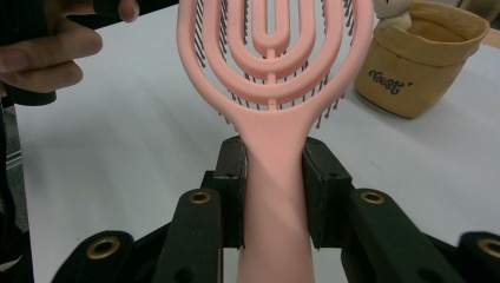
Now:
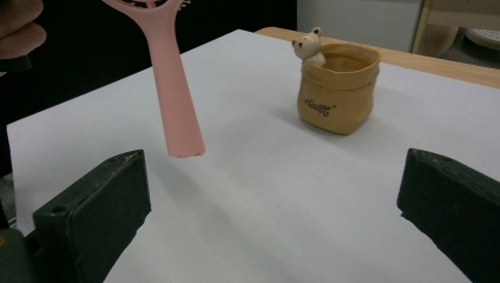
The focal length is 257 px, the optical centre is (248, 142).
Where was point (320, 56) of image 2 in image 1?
[406, 17]
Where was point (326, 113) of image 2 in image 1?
[395, 91]
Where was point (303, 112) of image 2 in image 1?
[363, 86]
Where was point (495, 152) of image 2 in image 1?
out of view
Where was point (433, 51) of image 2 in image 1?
hidden
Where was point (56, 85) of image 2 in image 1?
hidden
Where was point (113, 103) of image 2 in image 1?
[130, 45]
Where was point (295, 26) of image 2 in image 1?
out of view
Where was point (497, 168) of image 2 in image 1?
out of view
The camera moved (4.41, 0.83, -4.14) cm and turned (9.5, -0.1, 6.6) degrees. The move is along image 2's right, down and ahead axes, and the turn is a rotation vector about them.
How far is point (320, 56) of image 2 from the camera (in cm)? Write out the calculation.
In image 1: (406, 17)
Lens distortion: small
Without the rotation = (406, 17) rotated by (-9.5, 0.1, -6.6) degrees = (384, 50)
Parallax in x = 384 − 320 = 64 px
Pixels from centre = 384 − 248 = 136 px
Depth = (focal length × move right − pixels from centre × move ahead) ÷ parallax = (257 × 4.41 − 136 × (-4.14)) ÷ 64 = (1133.37 − (-563.04)) ÷ 64 = 1696.41 ÷ 64 = 26.5 cm
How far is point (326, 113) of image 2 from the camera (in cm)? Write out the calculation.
In image 1: (395, 91)
Lens distortion: small
Without the rotation = (395, 91) rotated by (-9.5, 0.1, -6.6) degrees = (388, 118)
Parallax in x = 388 − 326 = 62 px
Pixels from centre = 388 − 248 = 140 px
Depth = (focal length × move right − pixels from centre × move ahead) ÷ parallax = (257 × 4.41 − 140 × (-4.14)) ÷ 62 = (1133.37 − (-579.6)) ÷ 62 = 1712.97 ÷ 62 = 27.6 cm
